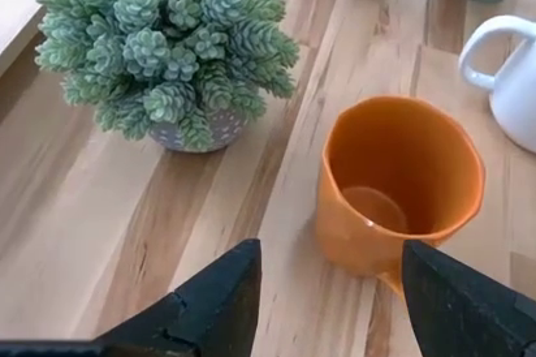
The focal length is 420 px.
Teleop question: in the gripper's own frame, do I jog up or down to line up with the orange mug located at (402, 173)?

Go down.

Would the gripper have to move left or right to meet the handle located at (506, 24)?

Right, that's it.

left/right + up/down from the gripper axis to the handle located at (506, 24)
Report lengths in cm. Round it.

The gripper should go 14 centimeters to the right and 6 centimeters up.

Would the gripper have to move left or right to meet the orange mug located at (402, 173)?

Right, that's it.

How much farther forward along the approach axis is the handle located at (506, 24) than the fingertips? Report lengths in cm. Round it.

The handle located at (506, 24) is 24 centimeters ahead.

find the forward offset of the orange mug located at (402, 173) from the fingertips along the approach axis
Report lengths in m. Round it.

0.18 meters in the pointing direction.

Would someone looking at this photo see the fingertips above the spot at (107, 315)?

Yes.

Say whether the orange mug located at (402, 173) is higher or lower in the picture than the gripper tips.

In the picture, the orange mug located at (402, 173) appears higher than the gripper tips.

